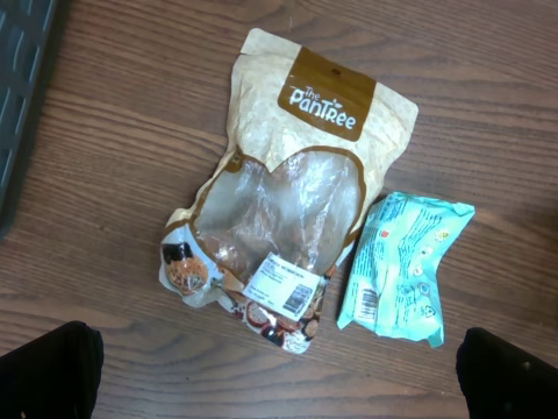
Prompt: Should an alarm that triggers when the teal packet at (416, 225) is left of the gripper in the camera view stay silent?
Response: Yes

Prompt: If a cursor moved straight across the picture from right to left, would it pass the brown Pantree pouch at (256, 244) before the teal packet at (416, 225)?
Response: No

